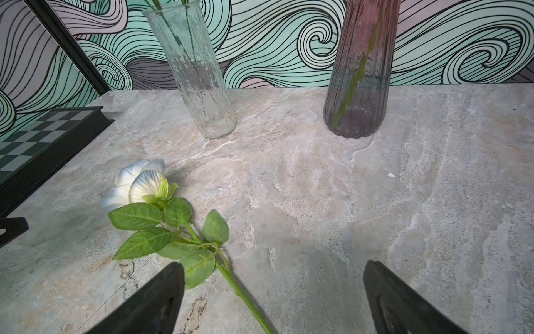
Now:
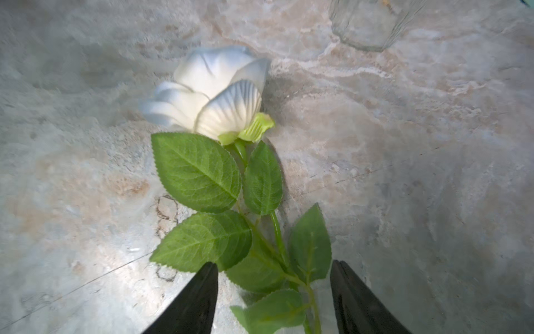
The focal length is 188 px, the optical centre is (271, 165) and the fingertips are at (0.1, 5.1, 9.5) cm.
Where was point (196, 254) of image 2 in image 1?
[138, 249]
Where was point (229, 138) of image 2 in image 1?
[150, 199]
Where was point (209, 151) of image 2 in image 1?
[140, 207]
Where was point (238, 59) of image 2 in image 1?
[143, 164]
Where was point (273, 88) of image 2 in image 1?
[179, 174]
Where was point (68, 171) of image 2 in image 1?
[57, 277]
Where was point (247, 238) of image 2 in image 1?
[168, 235]
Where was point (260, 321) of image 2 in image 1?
[187, 271]
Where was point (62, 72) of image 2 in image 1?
[51, 230]
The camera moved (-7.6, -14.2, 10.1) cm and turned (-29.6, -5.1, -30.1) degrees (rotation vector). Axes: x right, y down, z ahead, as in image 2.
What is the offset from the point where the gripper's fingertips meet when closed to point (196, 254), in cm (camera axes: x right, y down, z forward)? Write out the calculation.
Match in image 1: (138, 249)
Lens distortion: small
Corrected for the turn = (138, 249) rotated by (29.6, 5.1, 30.1) degrees = (163, 81)
Shift in y = 81 - 254 = -173 px
Pixels from centre = 81 - 165 = -84 px
Depth = (focal length * move down - pixels from centre * move ahead) / shift = (188 * (-14.2) - (-84) * 10.1) / (-173) = (-2669.6 - (-848.4)) / (-173) = -1821.2 / (-173) = 10.5 cm
Right of the camera ~ -4.2 cm
Down from the camera ~ 4.7 cm
Offset = (right, down, depth) - fingertips = (-4.2, 4.7, 10.5) - (0.1, 5.1, 9.5) = (-4.3, -0.4, 1.0) cm
Between the fingers? maybe
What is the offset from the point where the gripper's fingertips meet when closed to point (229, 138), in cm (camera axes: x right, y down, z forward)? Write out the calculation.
Match in image 1: (150, 199)
Lens distortion: small
Corrected for the turn = (150, 199) rotated by (29.6, 5.1, 30.1) degrees = (184, 36)
Shift in y = 36 - 138 = -102 px
Pixels from centre = 36 - 165 = -129 px
Depth = (focal length * move down - pixels from centre * move ahead) / shift = (188 * (-14.2) - (-129) * 10.1) / (-102) = (-2669.6 - (-1302.9)) / (-102) = -1366.7 / (-102) = 13.4 cm
Right of the camera = (x - centre x) * depth / focal length = (229 - 271) * 13.4 / 188 = -3.0 cm
Down from the camera = (y - centre y) * depth / focal length = (138 - 165) * 13.4 / 188 = -1.9 cm
Offset = (right, down, depth) - fingertips = (-3.0, -1.9, 13.4) - (0.1, 5.1, 9.5) = (-3.1, -7.0, 3.9) cm
Between the fingers? no
